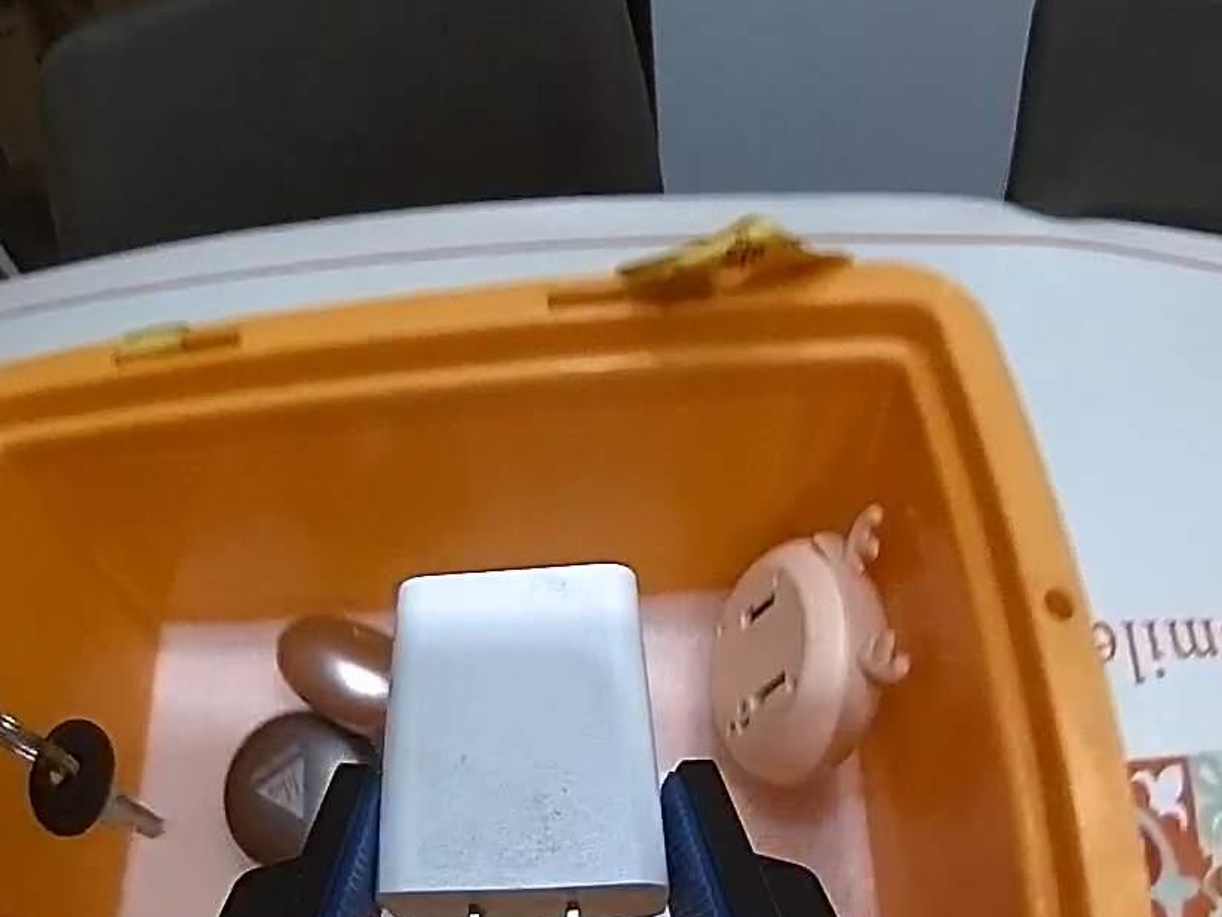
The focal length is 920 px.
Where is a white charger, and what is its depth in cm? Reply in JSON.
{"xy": [522, 748], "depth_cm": 11.2}
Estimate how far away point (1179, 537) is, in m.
0.315
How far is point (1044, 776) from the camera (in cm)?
15.3
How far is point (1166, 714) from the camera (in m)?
0.281
